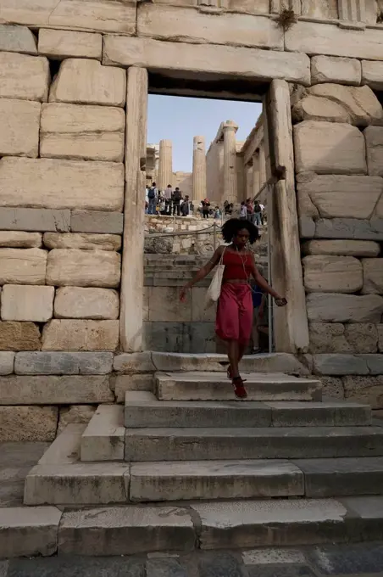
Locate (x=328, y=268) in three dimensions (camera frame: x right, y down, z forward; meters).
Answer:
(1.75, -0.26, 5.54)

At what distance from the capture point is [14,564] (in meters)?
2.42

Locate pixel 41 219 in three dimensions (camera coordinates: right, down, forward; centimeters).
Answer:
(-177, -81, 510)

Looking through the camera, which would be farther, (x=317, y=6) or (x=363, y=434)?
(x=317, y=6)

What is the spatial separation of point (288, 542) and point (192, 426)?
126 centimetres

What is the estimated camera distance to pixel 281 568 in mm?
2396

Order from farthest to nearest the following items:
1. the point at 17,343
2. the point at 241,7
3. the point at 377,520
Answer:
the point at 241,7, the point at 17,343, the point at 377,520

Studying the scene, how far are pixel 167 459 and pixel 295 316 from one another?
8.96ft

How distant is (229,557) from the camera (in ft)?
8.23

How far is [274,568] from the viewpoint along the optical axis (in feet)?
7.84

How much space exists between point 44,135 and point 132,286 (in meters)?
2.15

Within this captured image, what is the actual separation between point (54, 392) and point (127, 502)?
2165 millimetres

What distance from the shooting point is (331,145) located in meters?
5.84

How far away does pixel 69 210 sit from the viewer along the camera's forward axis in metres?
5.16

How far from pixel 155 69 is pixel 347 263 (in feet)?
11.7

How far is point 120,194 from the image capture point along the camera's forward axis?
5.33 meters

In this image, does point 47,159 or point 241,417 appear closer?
point 241,417

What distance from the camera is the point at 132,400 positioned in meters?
4.09

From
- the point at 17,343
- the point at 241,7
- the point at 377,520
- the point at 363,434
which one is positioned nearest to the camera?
the point at 377,520

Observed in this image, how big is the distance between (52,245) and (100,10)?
3.19 meters

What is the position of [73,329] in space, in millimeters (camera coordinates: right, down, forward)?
(-1361, 473, 4977)

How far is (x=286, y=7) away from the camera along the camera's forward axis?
6098 millimetres
